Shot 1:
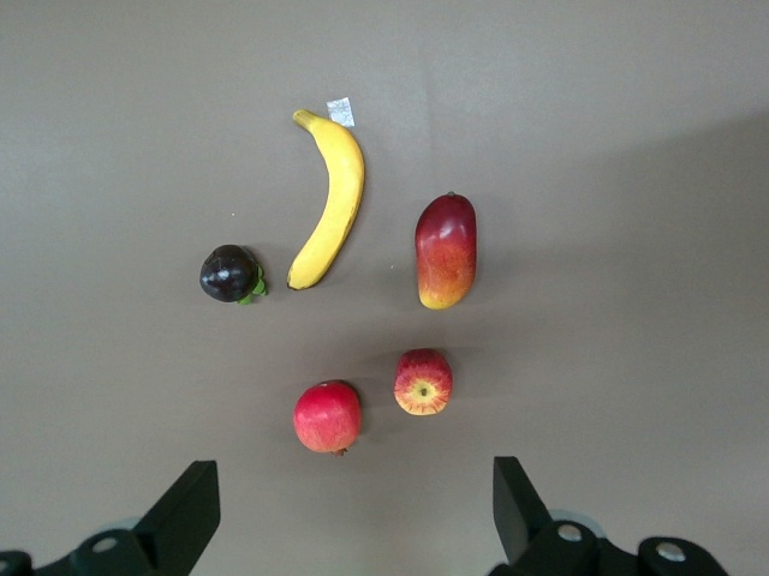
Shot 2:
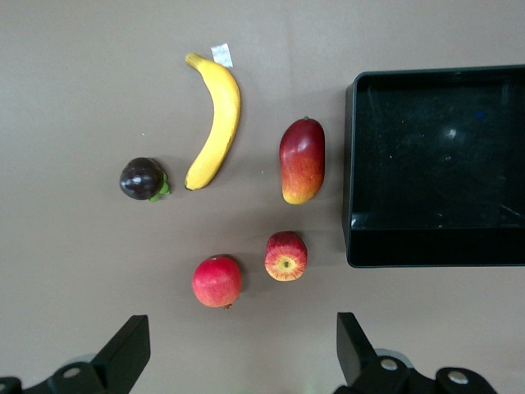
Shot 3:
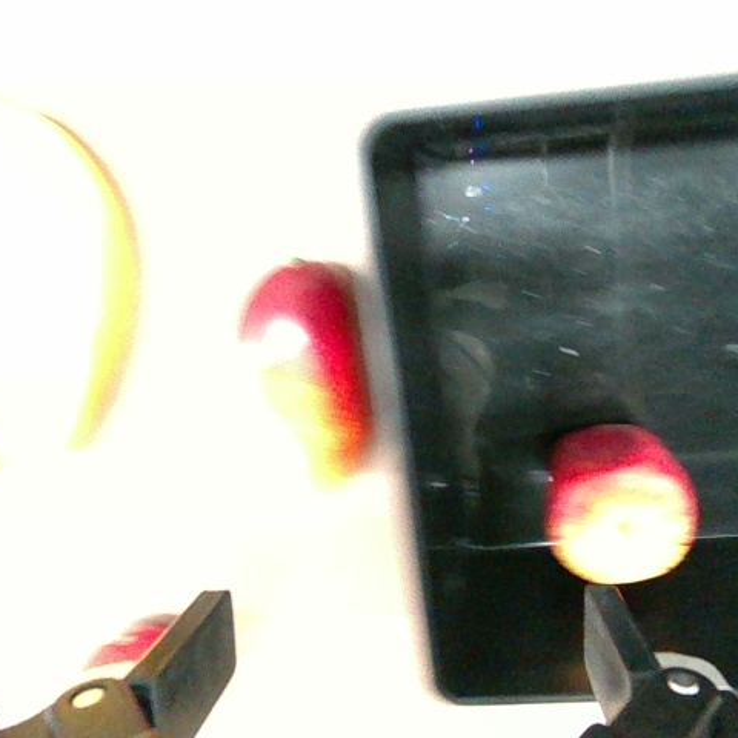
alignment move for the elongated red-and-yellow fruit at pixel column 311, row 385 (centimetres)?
left 5.1 centimeters, up 4.9 centimeters
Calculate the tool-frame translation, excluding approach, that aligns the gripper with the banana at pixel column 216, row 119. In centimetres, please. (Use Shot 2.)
left 5.6 centimeters, up 14.8 centimeters
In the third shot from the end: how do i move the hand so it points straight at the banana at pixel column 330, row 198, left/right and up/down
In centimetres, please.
left 5.0 centimeters, up 13.1 centimeters
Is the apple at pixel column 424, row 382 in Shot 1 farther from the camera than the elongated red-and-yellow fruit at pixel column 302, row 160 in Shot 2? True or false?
true
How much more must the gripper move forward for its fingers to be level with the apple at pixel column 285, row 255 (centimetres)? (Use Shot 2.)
around 29.4 centimeters
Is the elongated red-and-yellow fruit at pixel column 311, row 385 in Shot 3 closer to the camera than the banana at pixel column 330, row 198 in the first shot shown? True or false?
true
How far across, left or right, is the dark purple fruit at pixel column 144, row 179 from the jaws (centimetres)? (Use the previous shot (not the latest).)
left 16.0 centimeters
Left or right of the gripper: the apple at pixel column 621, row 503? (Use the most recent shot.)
right
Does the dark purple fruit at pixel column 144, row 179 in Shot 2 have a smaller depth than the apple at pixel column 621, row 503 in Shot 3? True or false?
false
